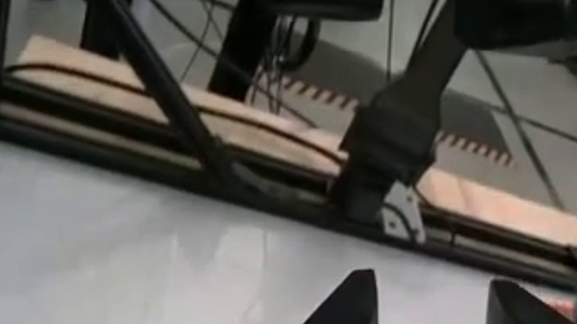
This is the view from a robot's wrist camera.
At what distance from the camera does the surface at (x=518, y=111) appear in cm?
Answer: The surface at (x=518, y=111) sits 340.0 cm from the camera.
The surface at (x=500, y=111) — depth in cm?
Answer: From the lens, the surface at (x=500, y=111) is about 331.4 cm away.
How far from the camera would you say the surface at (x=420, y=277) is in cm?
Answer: The distance from the camera to the surface at (x=420, y=277) is 62.9 cm.
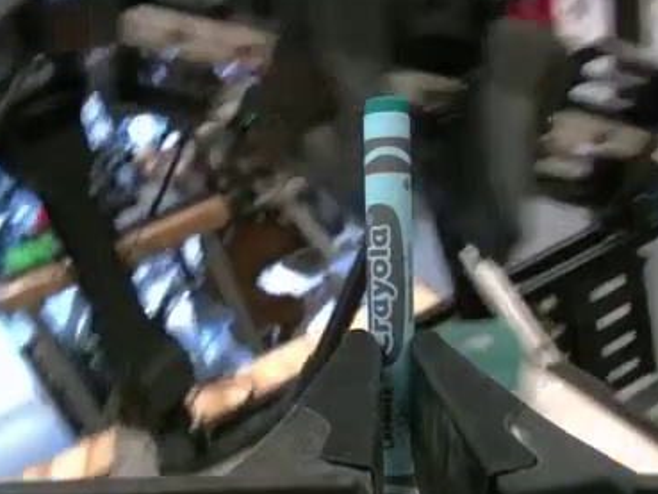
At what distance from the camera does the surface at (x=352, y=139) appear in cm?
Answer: The surface at (x=352, y=139) sits 18.1 cm from the camera.
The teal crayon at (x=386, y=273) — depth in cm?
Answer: From the lens, the teal crayon at (x=386, y=273) is about 10.0 cm away.
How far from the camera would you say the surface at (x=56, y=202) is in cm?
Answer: The distance from the camera to the surface at (x=56, y=202) is 47.3 cm.
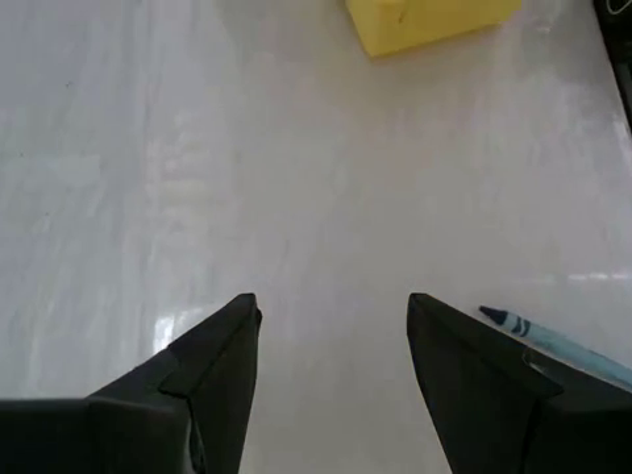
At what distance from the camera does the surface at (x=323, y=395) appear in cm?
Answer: The surface at (x=323, y=395) sits 18.7 cm from the camera.
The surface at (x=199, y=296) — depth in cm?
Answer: From the lens, the surface at (x=199, y=296) is about 19.6 cm away.
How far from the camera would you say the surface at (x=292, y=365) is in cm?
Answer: The distance from the camera to the surface at (x=292, y=365) is 19.0 cm.
